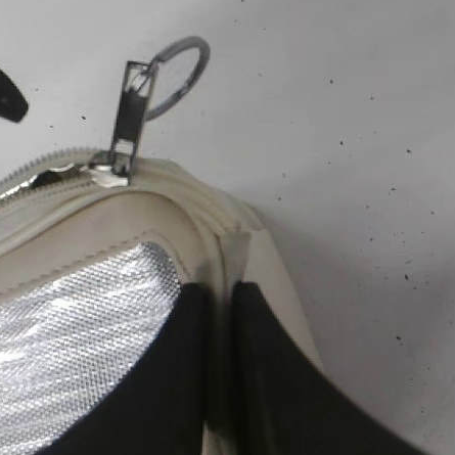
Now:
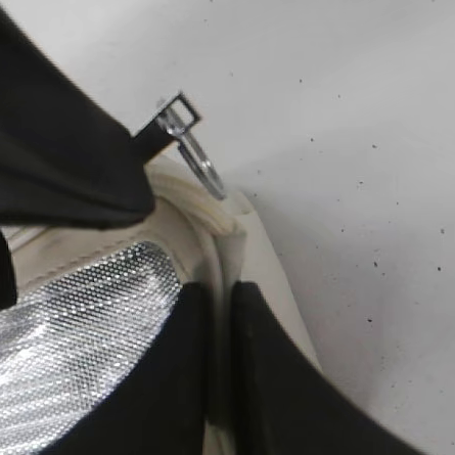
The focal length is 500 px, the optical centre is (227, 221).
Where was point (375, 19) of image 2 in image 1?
[411, 19]
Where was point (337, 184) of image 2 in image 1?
[367, 190]
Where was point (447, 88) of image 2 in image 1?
out of view
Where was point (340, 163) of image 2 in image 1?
[371, 168]
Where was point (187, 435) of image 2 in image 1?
on the gripper
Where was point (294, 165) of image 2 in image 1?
[322, 169]
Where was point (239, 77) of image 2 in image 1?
[268, 79]
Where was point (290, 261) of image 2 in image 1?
[315, 270]
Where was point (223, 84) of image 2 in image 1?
[251, 86]
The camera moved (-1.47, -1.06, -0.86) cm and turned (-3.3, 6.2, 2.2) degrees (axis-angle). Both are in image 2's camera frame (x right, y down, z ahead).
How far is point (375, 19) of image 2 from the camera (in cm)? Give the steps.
Match in image 1: (411, 19)
Lens distortion: small
Without the rotation = (411, 19) rotated by (3.3, -6.2, -2.2) degrees = (347, -14)
Shift in y = -14 - 19 = -33 px
Pixels from centre = -14 - 221 = -235 px
Depth = (focal length * move down - pixels from centre * move ahead) / shift = (500 * (-1.06) - (-235) * (-0.86)) / (-33) = (-530 - 202.1) / (-33) = -732.1 / (-33) = 22.2 cm
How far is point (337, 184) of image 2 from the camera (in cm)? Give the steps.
Match in image 1: (367, 190)
Lens distortion: small
Without the rotation = (367, 190) rotated by (3.3, -6.2, -2.2) degrees = (309, 158)
Shift in x = 309 - 337 = -28 px
Pixels from centre = 309 - 227 = 82 px
Depth = (focal length * move right - pixels from centre * move ahead) / shift = (500 * (-1.47) - 82 * (-0.86)) / (-28) = (-735 - (-70.52)) / (-28) = -664.48 / (-28) = 23.7 cm
